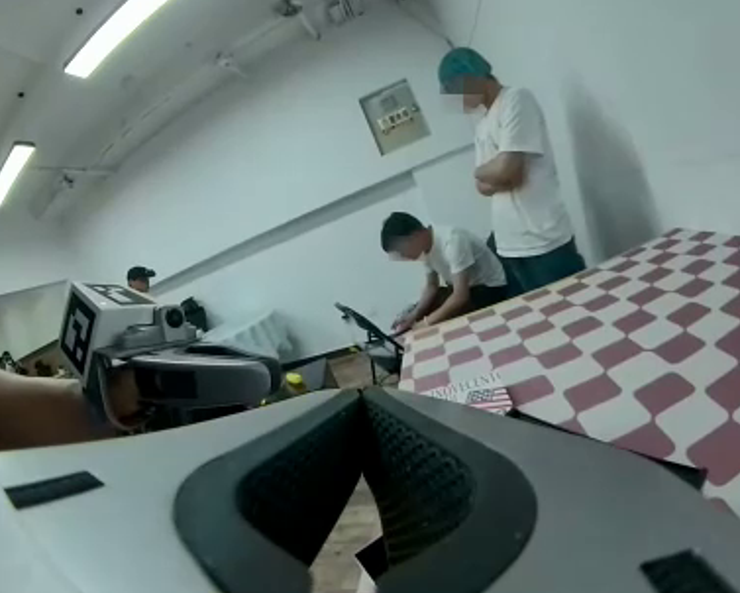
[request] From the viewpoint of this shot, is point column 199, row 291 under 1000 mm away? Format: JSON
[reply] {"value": false}
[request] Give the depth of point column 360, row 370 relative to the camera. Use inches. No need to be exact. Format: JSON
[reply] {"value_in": 102}
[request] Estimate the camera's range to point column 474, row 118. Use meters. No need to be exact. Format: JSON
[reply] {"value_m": 2.21}
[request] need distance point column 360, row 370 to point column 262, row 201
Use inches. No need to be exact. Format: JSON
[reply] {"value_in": 72}
